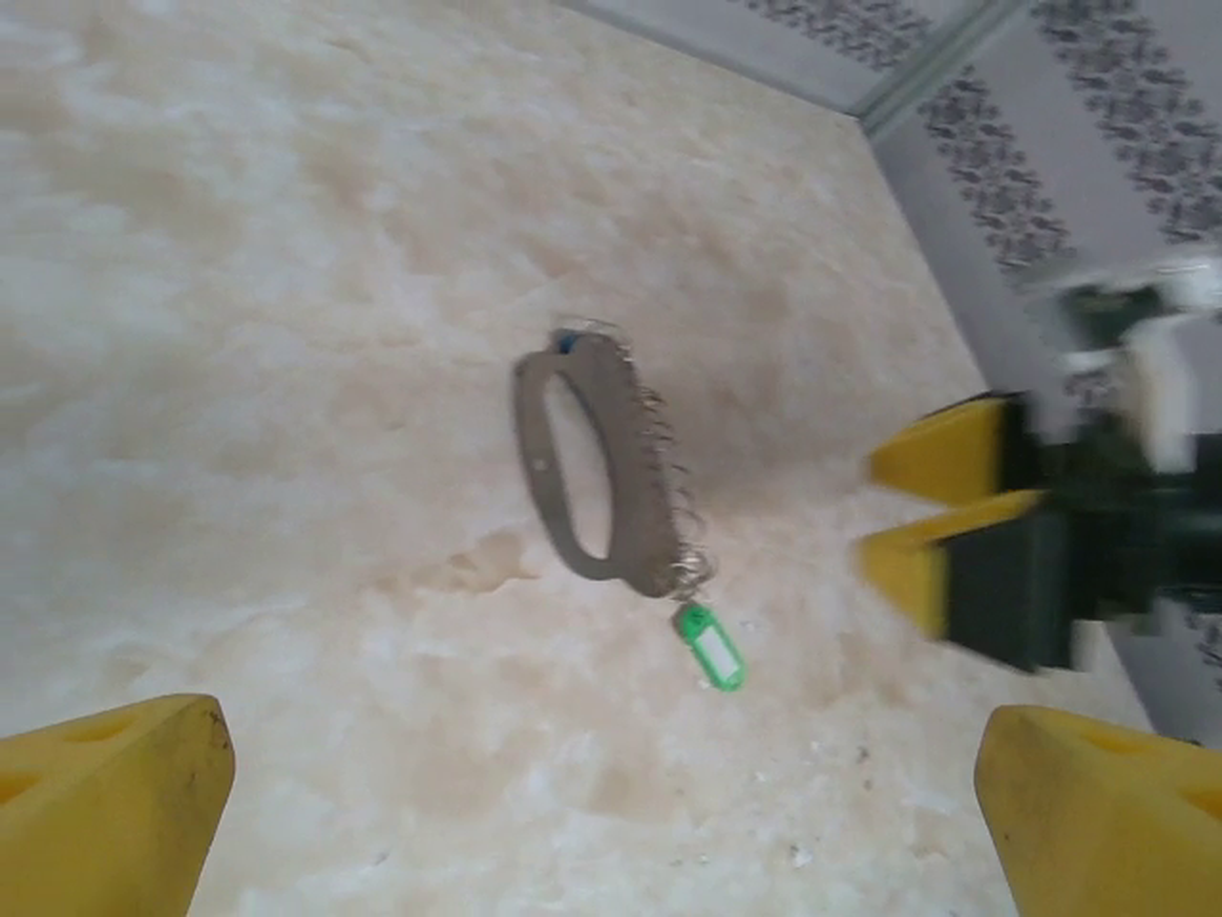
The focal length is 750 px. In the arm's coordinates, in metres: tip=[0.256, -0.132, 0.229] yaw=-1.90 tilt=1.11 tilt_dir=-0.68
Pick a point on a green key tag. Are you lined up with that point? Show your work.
Green key tag: pixel (697, 625)
Spot straight below the gripper: (229, 845)
Error right in the image ~ 0.204 m
Error up in the image ~ 0.114 m
Image right, in the arm's axes = (cos(yaw), sin(yaw)) = (cos(-1.90), sin(-1.90)) = (-0.323, -0.946)
Image up, in the arm's axes = (-sin(yaw), cos(yaw)) = (0.946, -0.323)
Move = error right * image right + error up * image up = 0.204 * (-0.323, -0.946) + 0.114 * (0.946, -0.323) = (0.042, -0.230) m
Target = tip + move = (0.256, -0.132) + (0.042, -0.230) = (0.298, -0.362) m
Length of the move = sqrt(0.042**2 + (-0.230)**2) = 0.234 m
Lined up (within 0.02 m)? 0.234 >= 0.02, so no
